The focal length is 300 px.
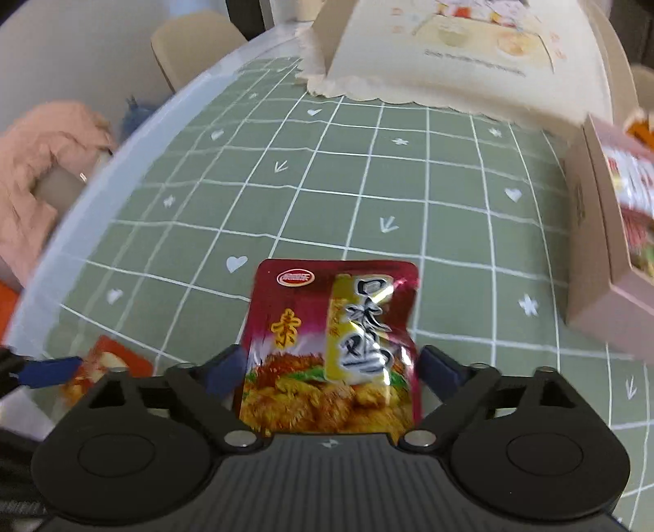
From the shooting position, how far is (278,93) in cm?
33.0

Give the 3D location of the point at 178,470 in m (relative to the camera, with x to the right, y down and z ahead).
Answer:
(-0.028, 0.036, 0.043)

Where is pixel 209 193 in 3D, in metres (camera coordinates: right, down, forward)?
(-0.103, -0.072, 0.241)

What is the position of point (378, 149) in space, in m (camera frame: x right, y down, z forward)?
(0.043, -0.112, 0.249)

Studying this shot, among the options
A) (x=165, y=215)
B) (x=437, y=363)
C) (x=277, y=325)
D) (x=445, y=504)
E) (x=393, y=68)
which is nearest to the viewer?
(x=445, y=504)

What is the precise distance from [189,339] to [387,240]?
141mm

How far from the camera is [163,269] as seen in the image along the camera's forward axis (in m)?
0.202

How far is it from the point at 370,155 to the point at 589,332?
0.219 metres

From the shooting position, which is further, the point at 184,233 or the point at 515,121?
the point at 515,121

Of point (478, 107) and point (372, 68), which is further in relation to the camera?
point (372, 68)

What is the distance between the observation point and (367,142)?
255mm

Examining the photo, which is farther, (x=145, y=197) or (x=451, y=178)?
(x=145, y=197)

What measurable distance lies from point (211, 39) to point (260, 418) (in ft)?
3.747

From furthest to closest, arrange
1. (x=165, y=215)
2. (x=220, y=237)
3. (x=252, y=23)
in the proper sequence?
(x=252, y=23), (x=165, y=215), (x=220, y=237)

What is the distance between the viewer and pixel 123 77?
1.290m

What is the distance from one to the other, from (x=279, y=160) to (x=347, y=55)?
187 millimetres

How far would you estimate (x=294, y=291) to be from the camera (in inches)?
5.75

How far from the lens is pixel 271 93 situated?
1.102 feet

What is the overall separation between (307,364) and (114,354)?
131mm

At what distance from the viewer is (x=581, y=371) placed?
0.438 feet

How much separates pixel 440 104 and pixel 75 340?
420 mm

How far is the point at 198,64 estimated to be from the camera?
0.737 m

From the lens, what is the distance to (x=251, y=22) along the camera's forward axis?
2573 millimetres
